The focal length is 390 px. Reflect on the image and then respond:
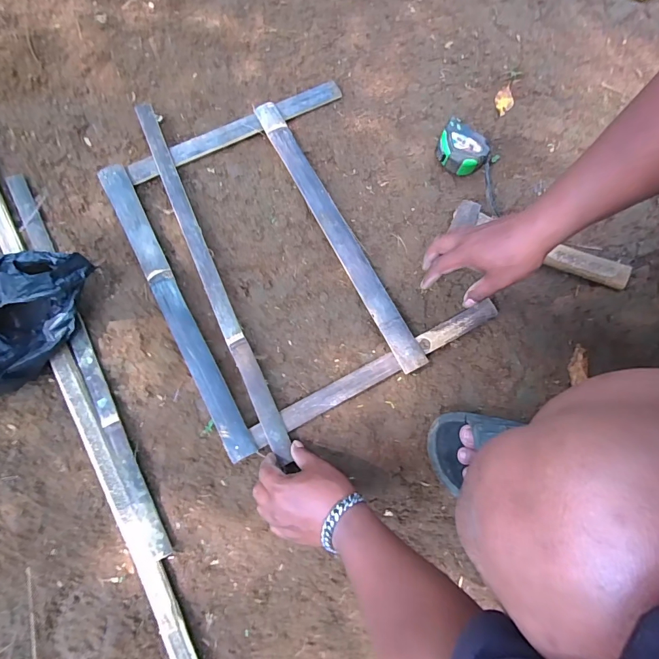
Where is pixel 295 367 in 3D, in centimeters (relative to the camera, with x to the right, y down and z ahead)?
(-4.9, 5.4, 55.8)

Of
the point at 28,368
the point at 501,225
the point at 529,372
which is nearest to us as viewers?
the point at 501,225

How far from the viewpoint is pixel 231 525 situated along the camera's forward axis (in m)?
0.516

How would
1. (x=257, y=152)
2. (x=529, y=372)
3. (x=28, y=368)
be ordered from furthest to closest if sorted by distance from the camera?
(x=257, y=152) > (x=529, y=372) > (x=28, y=368)

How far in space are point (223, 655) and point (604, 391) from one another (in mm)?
539

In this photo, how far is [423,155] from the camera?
0.636 meters

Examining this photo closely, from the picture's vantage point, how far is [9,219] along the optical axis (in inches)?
22.46

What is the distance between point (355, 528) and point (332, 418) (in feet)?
0.571

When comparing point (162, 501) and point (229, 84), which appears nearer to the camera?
point (162, 501)

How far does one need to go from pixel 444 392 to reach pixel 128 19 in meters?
0.824

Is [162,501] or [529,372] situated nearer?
[162,501]

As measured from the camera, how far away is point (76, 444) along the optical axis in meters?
0.528

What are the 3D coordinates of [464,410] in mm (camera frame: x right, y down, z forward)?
(191, 115, 552)

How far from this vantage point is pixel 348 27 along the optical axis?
686 millimetres

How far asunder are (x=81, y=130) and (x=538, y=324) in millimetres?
770

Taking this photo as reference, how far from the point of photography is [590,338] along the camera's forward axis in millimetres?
580

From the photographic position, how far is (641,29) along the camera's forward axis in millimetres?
699

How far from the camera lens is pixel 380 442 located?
1.772 ft

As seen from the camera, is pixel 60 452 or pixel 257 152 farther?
pixel 257 152

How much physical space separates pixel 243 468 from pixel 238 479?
0.016 meters

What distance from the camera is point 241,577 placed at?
506 millimetres

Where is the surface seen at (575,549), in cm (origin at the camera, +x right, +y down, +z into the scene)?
(9.6, 8.6, 15.2)

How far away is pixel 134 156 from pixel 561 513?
0.703 meters
